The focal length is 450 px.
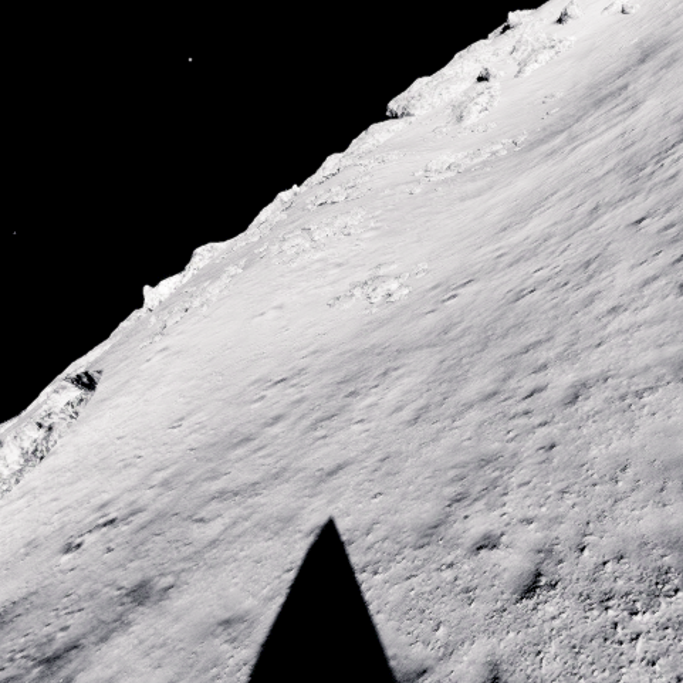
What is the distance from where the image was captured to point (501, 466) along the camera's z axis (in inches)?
352

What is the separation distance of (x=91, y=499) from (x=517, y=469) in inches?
681

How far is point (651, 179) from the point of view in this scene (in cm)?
1639

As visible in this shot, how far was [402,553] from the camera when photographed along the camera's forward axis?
852 centimetres

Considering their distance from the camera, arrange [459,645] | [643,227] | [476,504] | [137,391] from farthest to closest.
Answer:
[137,391] > [643,227] > [476,504] > [459,645]

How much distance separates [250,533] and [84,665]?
4.02 metres

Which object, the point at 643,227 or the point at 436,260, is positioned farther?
the point at 436,260

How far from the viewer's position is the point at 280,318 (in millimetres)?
25802

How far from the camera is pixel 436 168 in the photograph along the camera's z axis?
3833cm

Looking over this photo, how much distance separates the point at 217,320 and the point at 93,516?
574 inches

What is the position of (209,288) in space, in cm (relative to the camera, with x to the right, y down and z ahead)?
(-999, -417, 3493)

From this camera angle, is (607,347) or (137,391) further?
(137,391)

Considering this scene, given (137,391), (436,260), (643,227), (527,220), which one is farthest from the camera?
(137,391)

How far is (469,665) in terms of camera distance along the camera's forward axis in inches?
245

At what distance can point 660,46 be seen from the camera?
3871cm

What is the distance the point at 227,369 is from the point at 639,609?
2037cm

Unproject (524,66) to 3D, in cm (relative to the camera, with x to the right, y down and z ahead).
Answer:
(2623, -3952, 6008)

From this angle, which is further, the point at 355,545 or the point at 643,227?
the point at 643,227

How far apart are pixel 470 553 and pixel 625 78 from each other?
4419 centimetres

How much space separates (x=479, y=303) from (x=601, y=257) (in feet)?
14.0

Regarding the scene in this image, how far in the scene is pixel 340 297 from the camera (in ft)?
78.5

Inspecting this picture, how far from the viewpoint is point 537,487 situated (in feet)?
26.2

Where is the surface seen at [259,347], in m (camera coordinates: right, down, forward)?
(-4.25, 0.17, 24.11)
